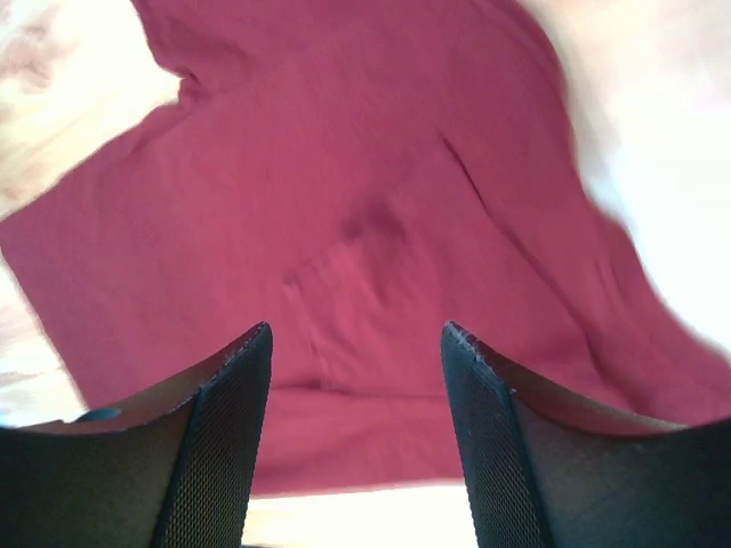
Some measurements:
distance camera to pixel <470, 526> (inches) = 14.1
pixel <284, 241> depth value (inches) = 13.9
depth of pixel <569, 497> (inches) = 2.4
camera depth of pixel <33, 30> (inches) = 15.7
